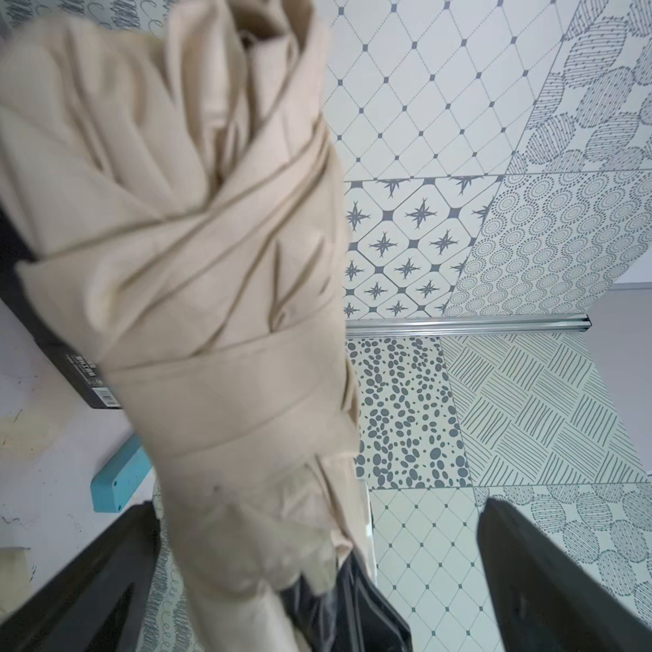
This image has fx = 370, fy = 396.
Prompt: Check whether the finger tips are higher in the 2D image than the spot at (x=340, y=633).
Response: Yes.

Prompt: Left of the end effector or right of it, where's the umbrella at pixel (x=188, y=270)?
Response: To reach the umbrella at pixel (x=188, y=270), the hand has to go left.

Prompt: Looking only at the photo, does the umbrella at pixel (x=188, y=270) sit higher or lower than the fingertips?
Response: The umbrella at pixel (x=188, y=270) is higher in the photo.

